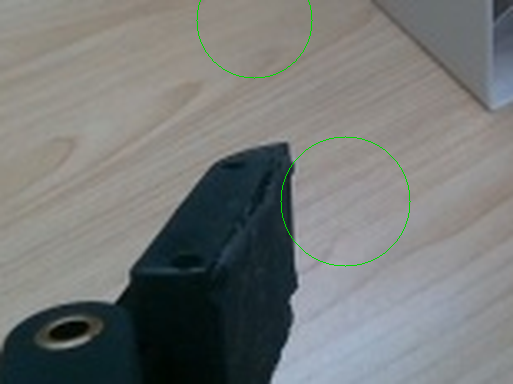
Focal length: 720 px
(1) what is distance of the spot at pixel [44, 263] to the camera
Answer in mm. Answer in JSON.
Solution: {"estimate_mm": 245}
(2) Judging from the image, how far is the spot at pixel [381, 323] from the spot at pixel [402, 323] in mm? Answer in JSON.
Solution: {"estimate_mm": 6}
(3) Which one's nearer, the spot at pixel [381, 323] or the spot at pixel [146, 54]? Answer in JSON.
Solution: {"estimate": "spot at pixel [381, 323]"}
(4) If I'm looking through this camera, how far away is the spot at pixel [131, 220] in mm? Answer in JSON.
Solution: {"estimate_mm": 252}
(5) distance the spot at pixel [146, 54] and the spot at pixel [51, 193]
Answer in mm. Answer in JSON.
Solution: {"estimate_mm": 74}
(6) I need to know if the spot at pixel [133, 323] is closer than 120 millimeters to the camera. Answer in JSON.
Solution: {"estimate": true}
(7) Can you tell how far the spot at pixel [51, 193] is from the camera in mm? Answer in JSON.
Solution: {"estimate_mm": 263}
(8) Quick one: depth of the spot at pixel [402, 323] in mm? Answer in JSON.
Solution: {"estimate_mm": 218}
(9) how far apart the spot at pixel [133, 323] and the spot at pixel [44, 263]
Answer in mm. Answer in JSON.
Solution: {"estimate_mm": 178}
